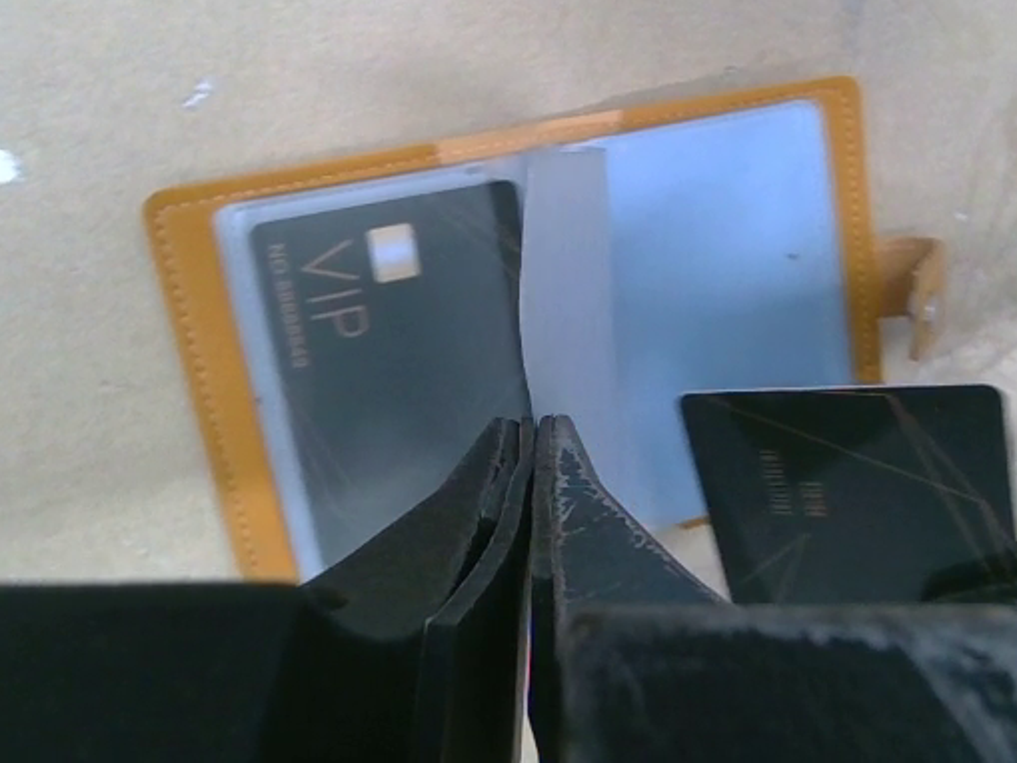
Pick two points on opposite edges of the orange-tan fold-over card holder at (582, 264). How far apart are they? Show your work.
True size ≈ 19.0 cm
Edge pixels: (191, 398), (944, 262)
Apparent size = √((944 − 191)² + (398 − 262)²) = 765 px
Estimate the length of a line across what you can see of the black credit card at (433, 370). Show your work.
True size ≈ 5.1 cm
Edge pixels: (283, 387), (520, 361)
Apparent size = √((520 − 283)² + (387 − 361)²) = 238 px
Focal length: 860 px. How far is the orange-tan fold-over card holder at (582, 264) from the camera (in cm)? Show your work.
Depth = focal length × true size / apparent size = 860 × 19.0 / 765 = 21.4 cm
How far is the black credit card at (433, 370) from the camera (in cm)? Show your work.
Depth = focal length × true size / apparent size = 860 × 5.1 / 238 = 18.4 cm
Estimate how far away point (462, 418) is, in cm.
19.1
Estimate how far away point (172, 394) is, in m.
0.17
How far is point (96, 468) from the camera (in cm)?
17.2
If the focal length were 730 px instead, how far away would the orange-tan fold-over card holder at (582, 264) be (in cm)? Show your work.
Depth = focal length × true size / apparent size = 730 × 19.0 / 765 = 18.1 cm
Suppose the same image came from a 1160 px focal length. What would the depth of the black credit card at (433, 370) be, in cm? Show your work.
Depth = focal length × true size / apparent size = 1160 × 5.1 / 238 = 24.9 cm
